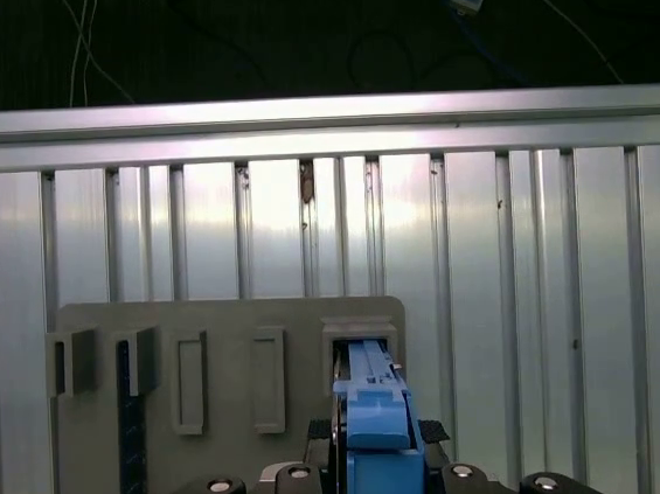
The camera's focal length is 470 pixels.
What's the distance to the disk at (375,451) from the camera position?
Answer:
roughly 12.9 centimeters
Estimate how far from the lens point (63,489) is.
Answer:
roughly 27.5 centimeters
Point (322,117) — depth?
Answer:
roughly 28.4 centimeters
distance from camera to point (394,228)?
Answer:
roughly 28.2 centimeters
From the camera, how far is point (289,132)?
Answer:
roughly 28.6 centimeters
